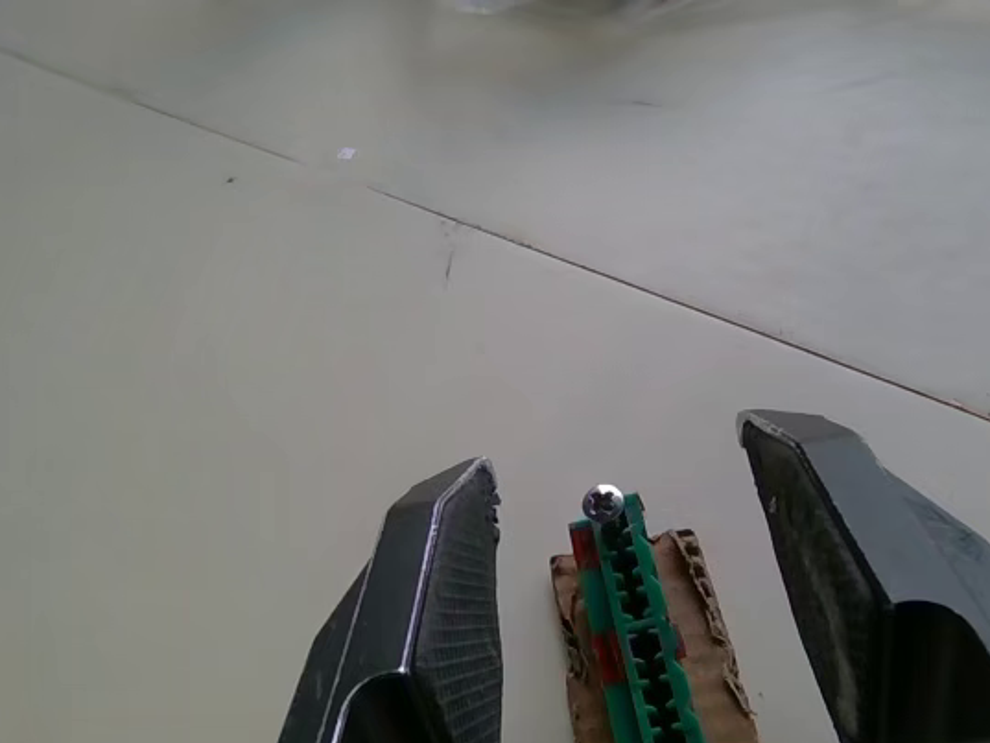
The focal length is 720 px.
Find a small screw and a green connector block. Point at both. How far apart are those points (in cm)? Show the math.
Small screw: at (603, 506), depth ≈ 11.3 cm
Green connector block: at (660, 742), depth ≈ 10.2 cm
Gap in the image plane ≈ 3.3 cm
Depth gap = 11.3 − 10.2 = 1.1 cm
Straight-line distance = √(gap in the image plane² + depth gap²) = √(3.3² + 1.1²) = 3.5 cm
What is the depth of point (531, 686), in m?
0.12
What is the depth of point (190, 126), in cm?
22.7
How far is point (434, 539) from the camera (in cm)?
7.3
